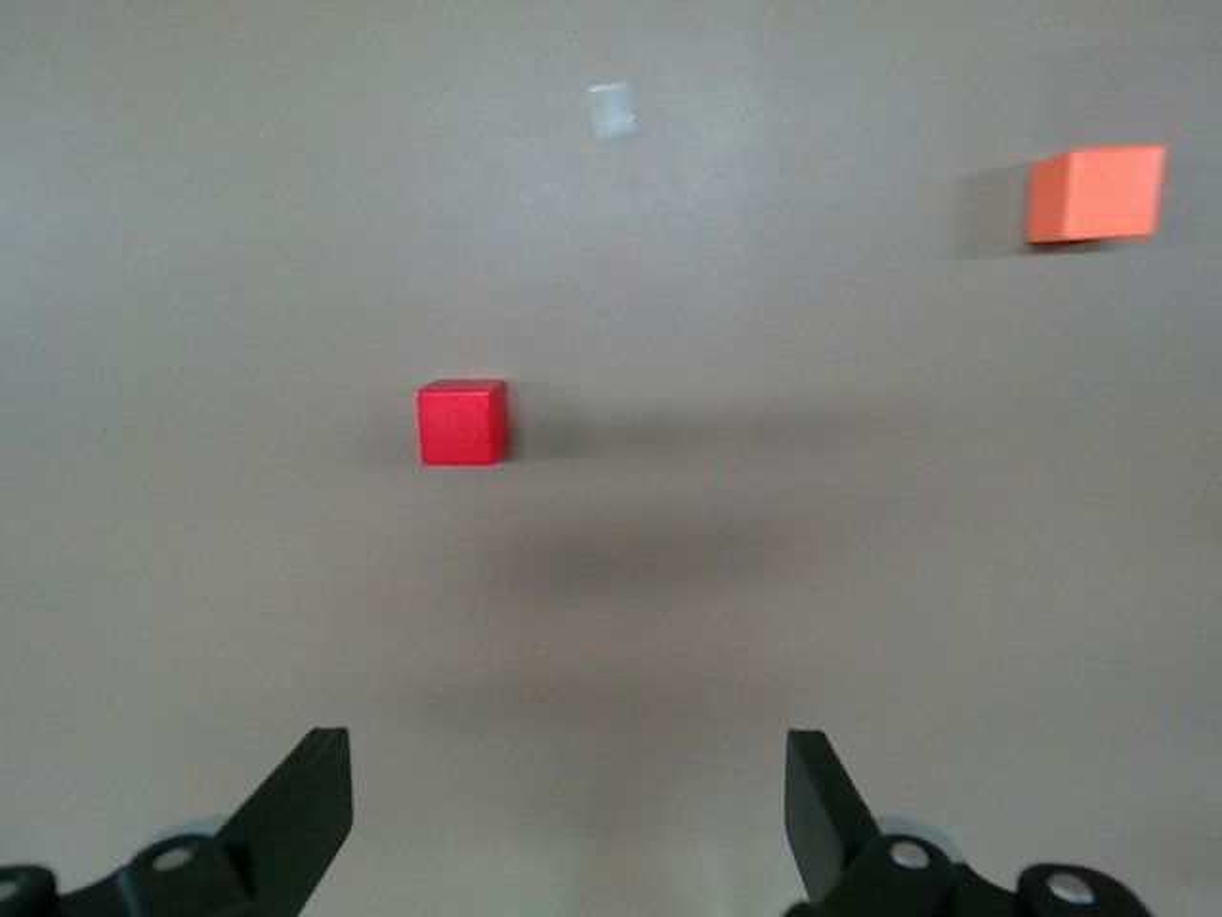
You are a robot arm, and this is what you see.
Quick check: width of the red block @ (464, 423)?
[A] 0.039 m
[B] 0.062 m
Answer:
[B] 0.062 m
